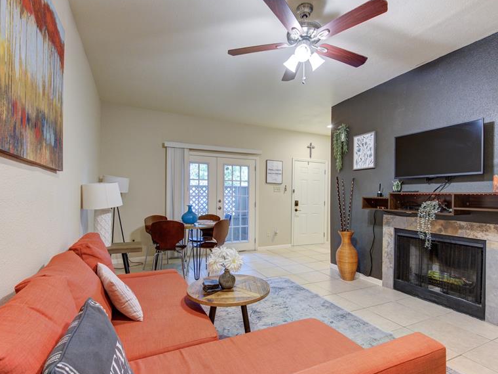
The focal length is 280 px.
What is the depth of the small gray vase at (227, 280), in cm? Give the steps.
Endpoints: (226, 268), (226, 290)
Physical size ≈ 16.4 cm
Size in pixels = 290 - 268 = 22 px
Depth = focal length * physical size / size in pixels = 280 * 16.4 / 22 = 208.7 cm
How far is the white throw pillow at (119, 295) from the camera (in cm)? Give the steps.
Endpoints: (96, 264), (142, 321)
Physical size ≈ 44.3 cm
Size in pixels = sqrt((142 - 96)^2 + (321 - 264)^2) = 73 px
Depth = focal length * physical size / size in pixels = 280 * 44.3 / 73 = 169.9 cm
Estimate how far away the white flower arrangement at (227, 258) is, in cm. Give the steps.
Endpoints: (207, 260), (243, 260)
Physical size ≈ 26.5 cm
Size in pixels = 243 - 207 = 36 px
Depth = focal length * physical size / size in pixels = 280 * 26.5 / 36 = 206.1 cm
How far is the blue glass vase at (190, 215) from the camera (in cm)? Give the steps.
Endpoints: (189, 204), (189, 224)
Physical size ≈ 32.4 cm
Size in pixels = 224 - 204 = 20 px
Depth = focal length * physical size / size in pixels = 280 * 32.4 / 20 = 453.6 cm
